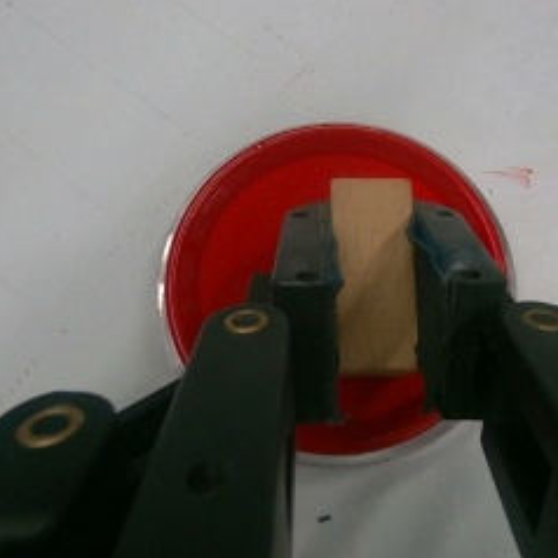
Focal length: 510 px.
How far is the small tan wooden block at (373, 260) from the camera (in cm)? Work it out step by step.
Physical size ≈ 3.4 cm
Edge pixels: (370, 180), (378, 374)
Apparent size = √((378 − 370)² + (374 − 180)²) = 194 px
Depth = focal length × physical size ÷ apparent size = 510 × 3.4 ÷ 194 = 8.9 cm
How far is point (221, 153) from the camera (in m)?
0.14
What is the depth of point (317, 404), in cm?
8.2
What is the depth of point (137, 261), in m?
0.13
